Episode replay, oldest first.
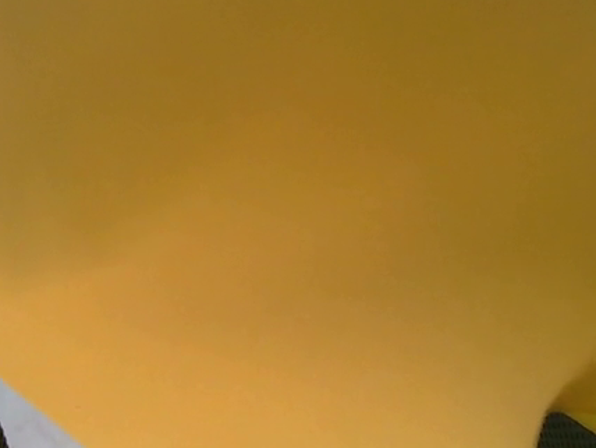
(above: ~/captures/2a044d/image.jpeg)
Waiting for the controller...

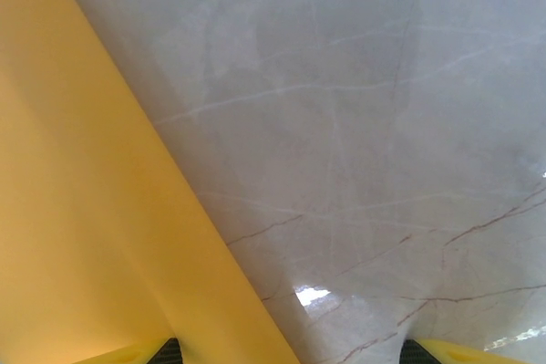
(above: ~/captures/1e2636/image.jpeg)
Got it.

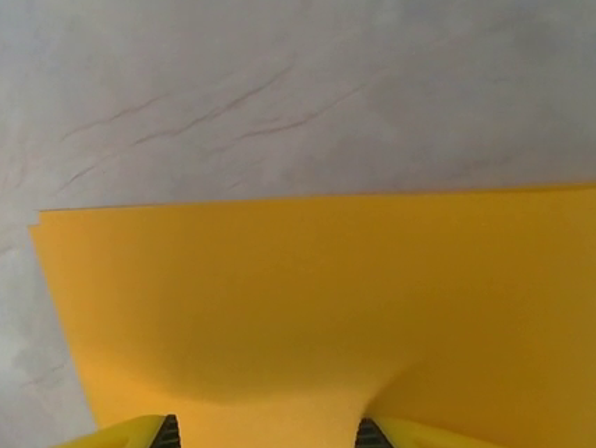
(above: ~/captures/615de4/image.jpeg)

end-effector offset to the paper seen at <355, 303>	1.2 cm right, 2.8 cm up, 0.1 cm forward
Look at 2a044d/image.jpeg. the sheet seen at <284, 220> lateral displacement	0.2 cm right
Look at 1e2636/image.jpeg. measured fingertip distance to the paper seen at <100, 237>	5.6 cm
